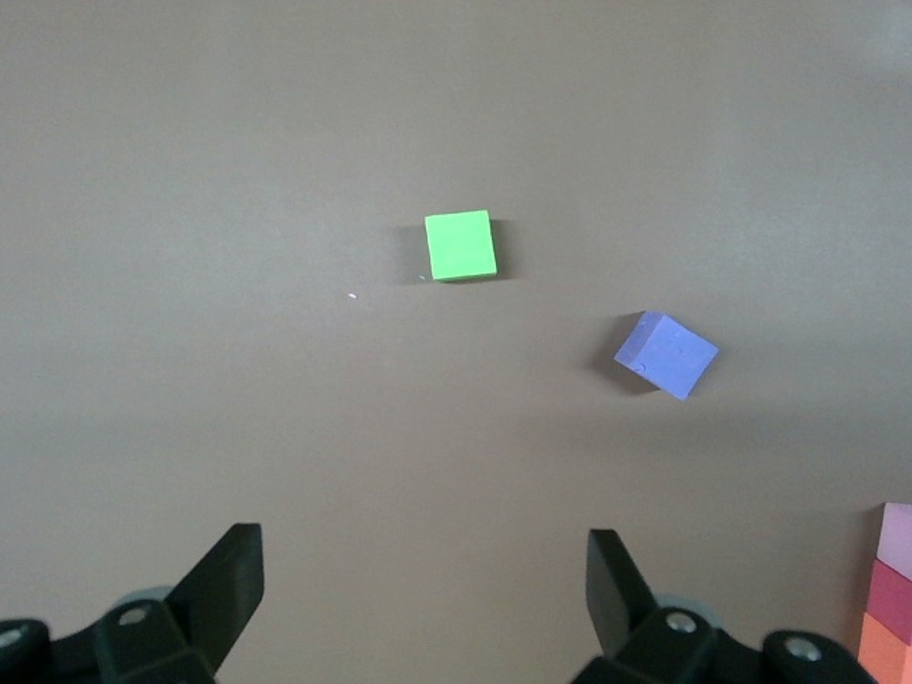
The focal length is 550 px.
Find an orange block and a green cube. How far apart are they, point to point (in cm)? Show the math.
Orange block: at (885, 656), depth ≈ 57.2 cm
Green cube: at (460, 245), depth ≈ 51.4 cm
Difference across the image ≈ 60.6 cm
Depth difference = 57.2 - 51.4 = 5.8 cm
Straight-line distance = √(difference across the image² + depth difference²) = √(60.6² + 5.8²) = 60.9 cm
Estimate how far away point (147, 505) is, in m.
0.612
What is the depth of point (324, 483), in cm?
60.2
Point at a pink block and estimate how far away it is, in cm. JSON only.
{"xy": [891, 537], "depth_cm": 57.3}
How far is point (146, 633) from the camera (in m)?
0.100
